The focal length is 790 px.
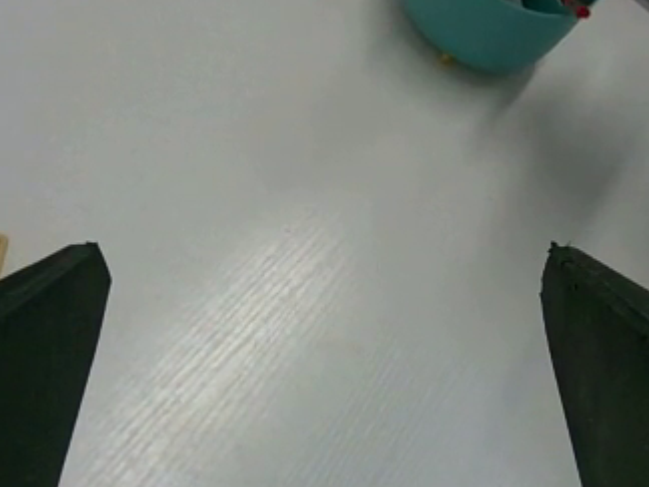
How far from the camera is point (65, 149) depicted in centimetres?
49.7

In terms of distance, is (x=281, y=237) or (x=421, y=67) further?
(x=421, y=67)

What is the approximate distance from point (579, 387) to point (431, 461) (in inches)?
15.06

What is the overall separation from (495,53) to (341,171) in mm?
157

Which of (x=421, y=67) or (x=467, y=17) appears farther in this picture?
(x=421, y=67)

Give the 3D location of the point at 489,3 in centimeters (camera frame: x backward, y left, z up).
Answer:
(-54.5, -11.8, 17.2)

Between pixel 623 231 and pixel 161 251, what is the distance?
362 mm

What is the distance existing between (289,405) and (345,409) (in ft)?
0.117

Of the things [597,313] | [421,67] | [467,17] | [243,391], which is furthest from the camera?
[421,67]

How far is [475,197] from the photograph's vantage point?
0.585 meters

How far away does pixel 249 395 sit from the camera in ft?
1.555

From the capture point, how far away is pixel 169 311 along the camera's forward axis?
0.478m

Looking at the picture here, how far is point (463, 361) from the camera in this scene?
0.527m

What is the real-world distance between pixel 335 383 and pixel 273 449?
56 mm

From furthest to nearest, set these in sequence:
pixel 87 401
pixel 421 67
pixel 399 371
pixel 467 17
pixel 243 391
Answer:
pixel 421 67
pixel 467 17
pixel 399 371
pixel 243 391
pixel 87 401

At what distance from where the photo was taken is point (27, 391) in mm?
120

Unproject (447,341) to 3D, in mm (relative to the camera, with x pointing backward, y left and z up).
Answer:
(-529, -82, -65)

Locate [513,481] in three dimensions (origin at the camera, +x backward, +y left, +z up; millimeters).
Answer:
(-505, -119, -149)

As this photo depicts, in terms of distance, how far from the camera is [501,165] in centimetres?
60.5

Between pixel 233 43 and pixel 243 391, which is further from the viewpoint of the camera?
pixel 233 43

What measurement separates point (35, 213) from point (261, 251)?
140 millimetres

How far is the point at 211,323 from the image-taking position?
0.484 m

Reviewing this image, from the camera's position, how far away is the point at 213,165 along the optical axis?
526mm
